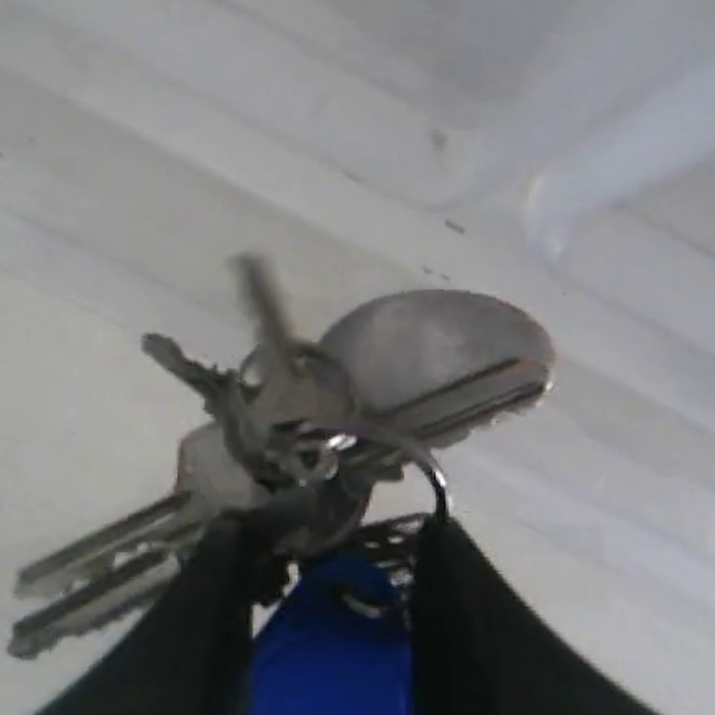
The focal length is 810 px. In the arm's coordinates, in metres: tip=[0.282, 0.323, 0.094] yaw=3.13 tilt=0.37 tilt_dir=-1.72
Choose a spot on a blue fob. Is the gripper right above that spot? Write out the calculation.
Blue fob: pixel (331, 692)
Spot straight below the gripper: (332, 573)
Error right in the picture ≈ -0.001 m
Error up in the picture ≈ -0.012 m
Picture right, in the arm's axes = (cos(yaw), sin(yaw)) = (cos(3.13), sin(3.13)) = (-1.000, 0.012)
Picture up, in the arm's axes = (-sin(yaw), cos(yaw)) = (-0.012, -1.000)
Move = error right × picture right + error up × picture up = -0.001 × (-1.000, 0.012) + (-0.012) × (-0.012, -1.000) = (0.001, 0.012) m
Target = tip + move = (0.282, 0.323) + (0.001, 0.012) = (0.283, 0.335) m
Length of the move = √(0.001² + 0.012²) = 0.012 m
Lined up (within 0.02 m)? 0.012 < 0.02, so yes
